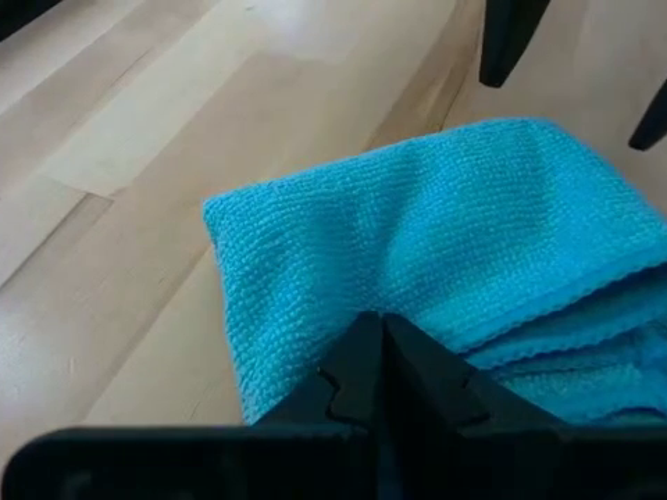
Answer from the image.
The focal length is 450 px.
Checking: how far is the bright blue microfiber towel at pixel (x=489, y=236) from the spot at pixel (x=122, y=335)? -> approx. 0.103 m
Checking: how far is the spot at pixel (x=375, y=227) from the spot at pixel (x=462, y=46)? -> approx. 0.115 m
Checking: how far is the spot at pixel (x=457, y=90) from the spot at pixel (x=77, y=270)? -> approx. 0.148 m
